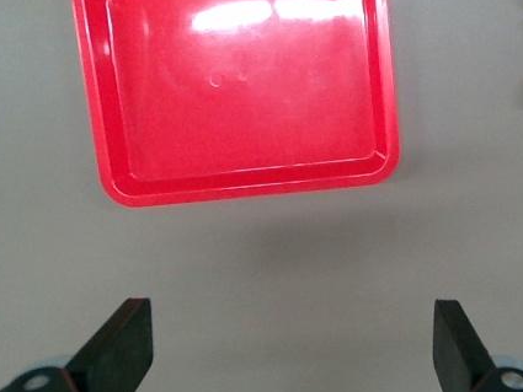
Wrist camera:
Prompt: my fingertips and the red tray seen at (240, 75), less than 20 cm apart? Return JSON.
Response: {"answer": false}

